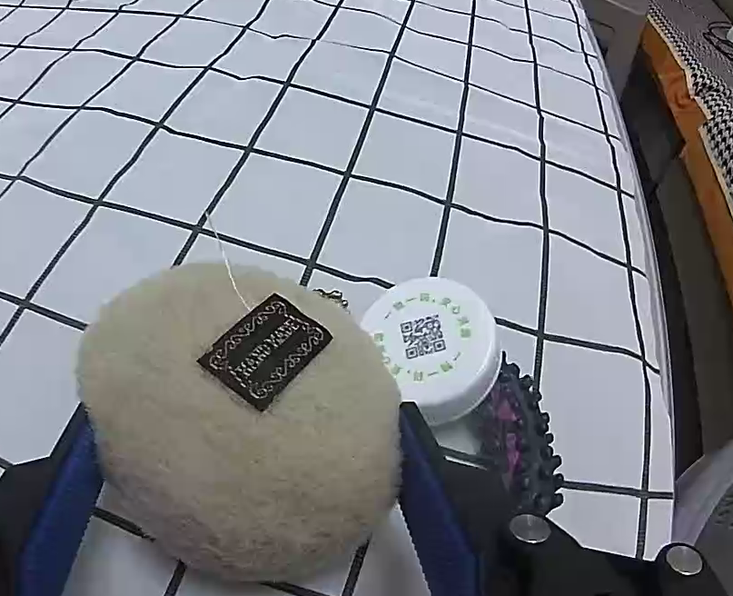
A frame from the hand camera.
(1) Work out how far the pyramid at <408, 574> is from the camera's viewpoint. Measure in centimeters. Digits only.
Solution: Pyramid not found.
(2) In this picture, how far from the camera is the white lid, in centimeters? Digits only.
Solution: 14.2
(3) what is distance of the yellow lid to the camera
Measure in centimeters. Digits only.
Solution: Not found.
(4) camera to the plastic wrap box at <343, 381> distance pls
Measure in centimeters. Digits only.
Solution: Plastic wrap box not visible.
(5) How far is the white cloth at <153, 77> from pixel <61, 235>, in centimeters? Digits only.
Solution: 10.1
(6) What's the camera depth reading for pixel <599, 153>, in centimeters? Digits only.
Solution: 24.8
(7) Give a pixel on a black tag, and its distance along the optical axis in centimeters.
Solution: <264, 352>, 10.6 centimetres
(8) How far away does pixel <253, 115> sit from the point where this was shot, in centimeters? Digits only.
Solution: 21.8
